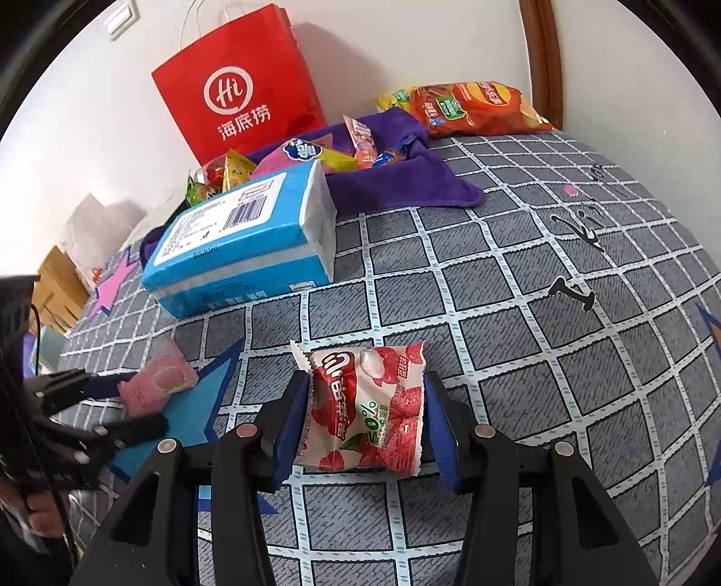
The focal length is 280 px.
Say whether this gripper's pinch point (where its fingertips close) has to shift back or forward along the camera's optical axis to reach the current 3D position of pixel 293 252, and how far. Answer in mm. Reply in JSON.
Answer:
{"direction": "forward", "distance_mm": 30}

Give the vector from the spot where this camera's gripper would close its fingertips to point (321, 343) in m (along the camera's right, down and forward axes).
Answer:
(-0.026, -0.016, 0.026)

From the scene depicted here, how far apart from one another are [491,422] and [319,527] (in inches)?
3.43

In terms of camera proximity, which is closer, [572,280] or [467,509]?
[467,509]

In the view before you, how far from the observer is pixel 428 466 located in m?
0.098

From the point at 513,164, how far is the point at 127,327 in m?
0.455

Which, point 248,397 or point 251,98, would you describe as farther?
point 251,98

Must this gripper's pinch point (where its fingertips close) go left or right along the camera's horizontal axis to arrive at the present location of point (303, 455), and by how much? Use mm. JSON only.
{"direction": "left", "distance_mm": 26}

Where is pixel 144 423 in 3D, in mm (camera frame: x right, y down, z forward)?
(-133, 70, 116)

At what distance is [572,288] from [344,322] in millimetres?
139

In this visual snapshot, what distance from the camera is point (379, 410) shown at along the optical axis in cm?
10.4

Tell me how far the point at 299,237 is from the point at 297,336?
5.8 centimetres

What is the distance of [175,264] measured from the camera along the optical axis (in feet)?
0.528

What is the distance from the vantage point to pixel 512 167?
0.749ft

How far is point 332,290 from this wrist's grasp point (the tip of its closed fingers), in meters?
0.069

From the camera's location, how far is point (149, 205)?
0.508 metres

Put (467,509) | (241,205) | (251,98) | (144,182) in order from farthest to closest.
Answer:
(144,182), (251,98), (241,205), (467,509)

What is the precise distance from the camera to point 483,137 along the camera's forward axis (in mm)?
287

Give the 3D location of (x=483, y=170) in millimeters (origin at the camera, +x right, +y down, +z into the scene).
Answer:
(115, -134, 232)

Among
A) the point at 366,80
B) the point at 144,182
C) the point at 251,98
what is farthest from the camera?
the point at 144,182

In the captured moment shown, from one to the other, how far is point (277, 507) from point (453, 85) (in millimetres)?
468

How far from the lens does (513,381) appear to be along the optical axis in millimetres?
111

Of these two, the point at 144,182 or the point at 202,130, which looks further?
the point at 144,182

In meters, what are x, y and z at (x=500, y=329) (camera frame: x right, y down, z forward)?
(0.070, 0.012, 0.132)

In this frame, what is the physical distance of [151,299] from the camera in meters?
0.244

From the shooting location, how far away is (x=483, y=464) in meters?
0.061

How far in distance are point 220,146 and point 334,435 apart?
0.478 m
